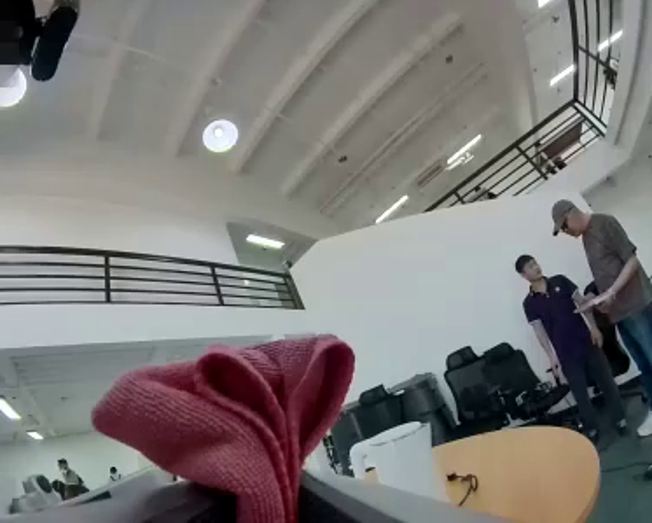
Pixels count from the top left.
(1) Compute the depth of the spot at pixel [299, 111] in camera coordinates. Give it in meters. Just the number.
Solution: 5.341
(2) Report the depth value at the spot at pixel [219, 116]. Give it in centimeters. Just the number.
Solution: 466.4
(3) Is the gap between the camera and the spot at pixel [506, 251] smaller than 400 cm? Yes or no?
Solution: yes
